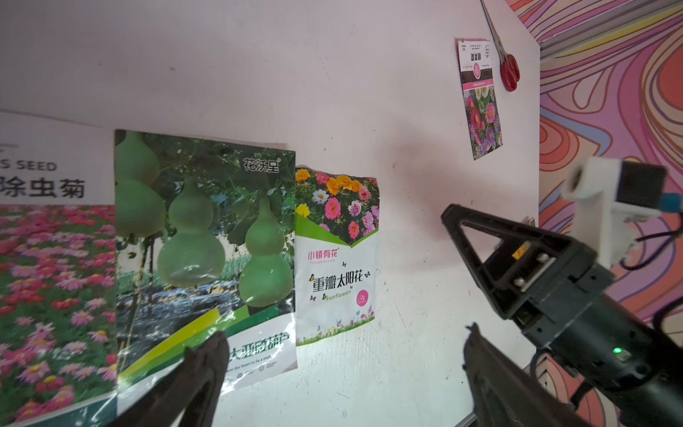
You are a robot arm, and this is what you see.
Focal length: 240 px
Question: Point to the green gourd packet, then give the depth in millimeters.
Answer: (204, 240), 168 millimetres

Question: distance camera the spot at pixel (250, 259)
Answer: 187 millimetres

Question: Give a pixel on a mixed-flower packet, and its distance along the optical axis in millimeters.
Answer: (336, 258), 233 millimetres

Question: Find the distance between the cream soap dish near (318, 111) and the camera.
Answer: Not in the image

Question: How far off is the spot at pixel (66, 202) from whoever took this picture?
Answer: 131 millimetres

